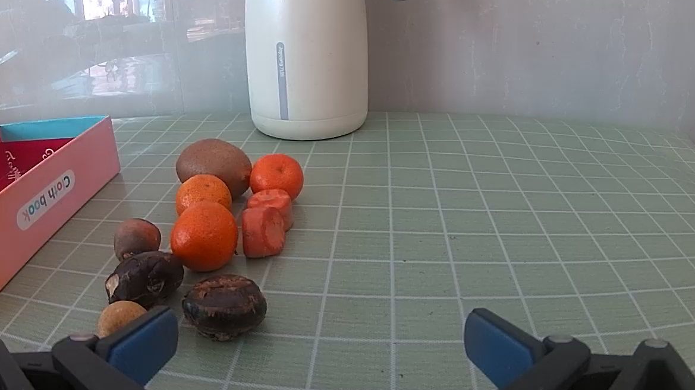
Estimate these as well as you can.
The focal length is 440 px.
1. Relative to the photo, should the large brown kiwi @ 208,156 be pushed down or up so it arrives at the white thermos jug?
up
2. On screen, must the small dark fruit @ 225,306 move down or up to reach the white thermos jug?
up
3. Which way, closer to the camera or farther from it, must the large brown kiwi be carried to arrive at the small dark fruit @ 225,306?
closer
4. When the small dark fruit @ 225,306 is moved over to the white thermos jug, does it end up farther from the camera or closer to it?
farther
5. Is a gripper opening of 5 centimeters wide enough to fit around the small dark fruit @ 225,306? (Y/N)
Y
